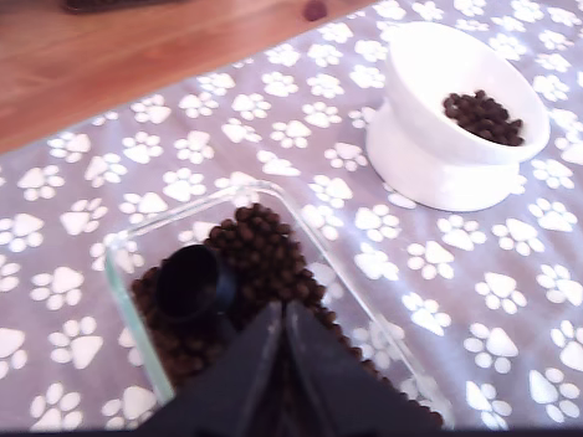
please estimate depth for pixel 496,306 Around 14.8 inches.
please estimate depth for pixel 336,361 Around 4.0 inches.
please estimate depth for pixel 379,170 Around 17.0 inches.
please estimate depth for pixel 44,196 Around 15.2 inches.
